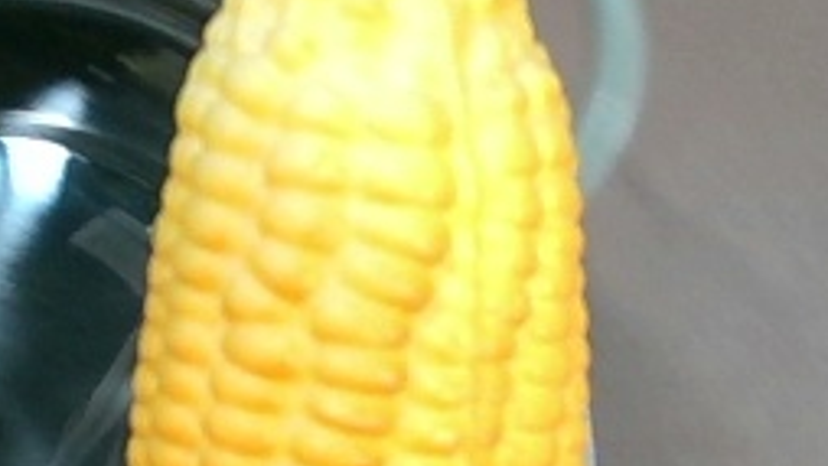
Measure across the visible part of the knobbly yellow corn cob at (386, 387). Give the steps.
Actual size ≈ 4.2 cm
Opposite edges: (138, 387), (585, 387)
Size in pixels = 585 - 138 = 447 px
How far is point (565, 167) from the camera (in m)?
0.118
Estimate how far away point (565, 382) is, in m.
0.119
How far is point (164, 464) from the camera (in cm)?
11.5
